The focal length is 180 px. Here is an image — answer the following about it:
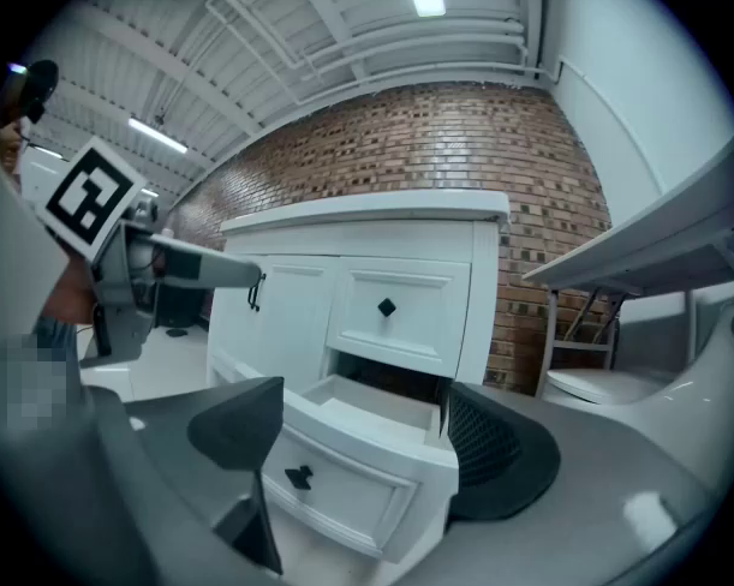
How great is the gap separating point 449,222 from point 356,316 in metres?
0.28

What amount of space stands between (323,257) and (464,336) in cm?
36.4

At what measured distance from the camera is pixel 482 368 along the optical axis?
28.2 cm

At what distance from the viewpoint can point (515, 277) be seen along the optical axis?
66.8cm

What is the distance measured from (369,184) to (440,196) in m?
0.87

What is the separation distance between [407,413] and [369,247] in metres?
0.37

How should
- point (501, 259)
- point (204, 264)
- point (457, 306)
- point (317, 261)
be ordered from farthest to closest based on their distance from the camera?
point (501, 259), point (317, 261), point (457, 306), point (204, 264)

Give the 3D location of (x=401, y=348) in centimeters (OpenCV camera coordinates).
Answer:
(6.9, 11.1, 34.8)

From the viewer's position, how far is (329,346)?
1.342ft

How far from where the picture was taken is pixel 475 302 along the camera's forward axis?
30.6 cm

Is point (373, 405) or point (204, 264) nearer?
point (204, 264)

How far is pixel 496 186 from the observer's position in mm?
738

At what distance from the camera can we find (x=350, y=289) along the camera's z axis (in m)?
0.41

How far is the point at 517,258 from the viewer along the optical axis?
674 mm

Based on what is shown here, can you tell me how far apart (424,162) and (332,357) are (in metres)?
1.13

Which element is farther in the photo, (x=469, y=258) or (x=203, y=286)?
(x=469, y=258)

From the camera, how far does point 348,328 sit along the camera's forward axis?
1.306ft

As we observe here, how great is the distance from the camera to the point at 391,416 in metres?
0.34

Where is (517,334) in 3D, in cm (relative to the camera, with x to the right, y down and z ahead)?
(63.5, 17.4, 63.4)

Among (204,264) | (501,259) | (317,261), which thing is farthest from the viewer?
(501,259)

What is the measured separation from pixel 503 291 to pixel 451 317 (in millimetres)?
571

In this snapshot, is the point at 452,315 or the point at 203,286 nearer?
the point at 203,286

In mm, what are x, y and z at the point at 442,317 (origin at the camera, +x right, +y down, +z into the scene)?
(142, 46, 326)
